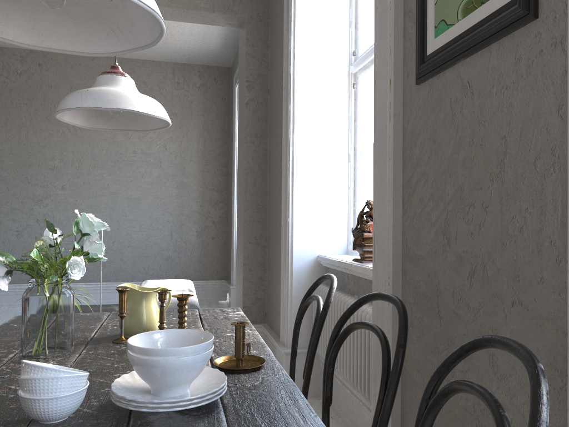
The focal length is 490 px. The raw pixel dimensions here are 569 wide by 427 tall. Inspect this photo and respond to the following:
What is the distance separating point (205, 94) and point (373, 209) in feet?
18.4

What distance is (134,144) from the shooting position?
261 inches

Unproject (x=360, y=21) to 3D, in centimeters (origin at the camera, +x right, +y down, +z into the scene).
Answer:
(36, -124, 317)

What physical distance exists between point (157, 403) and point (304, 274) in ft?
7.14

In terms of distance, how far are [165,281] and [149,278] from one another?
1.65 metres

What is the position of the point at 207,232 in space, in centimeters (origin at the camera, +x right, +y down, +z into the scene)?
(-137, 26, 687)

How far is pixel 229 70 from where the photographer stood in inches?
275

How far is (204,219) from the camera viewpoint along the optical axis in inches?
270

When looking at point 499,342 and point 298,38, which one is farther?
point 298,38

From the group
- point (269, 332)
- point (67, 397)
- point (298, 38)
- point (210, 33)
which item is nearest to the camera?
point (67, 397)

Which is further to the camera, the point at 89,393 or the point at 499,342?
the point at 89,393

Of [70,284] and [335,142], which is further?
[70,284]

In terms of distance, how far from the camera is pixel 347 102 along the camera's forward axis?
10.6 ft

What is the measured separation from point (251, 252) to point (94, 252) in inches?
98.8

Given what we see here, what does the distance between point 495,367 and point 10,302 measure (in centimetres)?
662

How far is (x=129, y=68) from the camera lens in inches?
261

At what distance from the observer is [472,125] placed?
1.24m

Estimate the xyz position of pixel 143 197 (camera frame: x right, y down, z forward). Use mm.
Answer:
(-2202, -222, 6662)

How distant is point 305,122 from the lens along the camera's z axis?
3.15 meters

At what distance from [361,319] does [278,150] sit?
1.72 m

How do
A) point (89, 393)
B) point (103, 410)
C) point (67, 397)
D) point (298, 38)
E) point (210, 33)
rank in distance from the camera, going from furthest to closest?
point (210, 33)
point (298, 38)
point (89, 393)
point (103, 410)
point (67, 397)

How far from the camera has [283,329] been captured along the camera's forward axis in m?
3.25

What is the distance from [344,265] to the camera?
2.66 meters
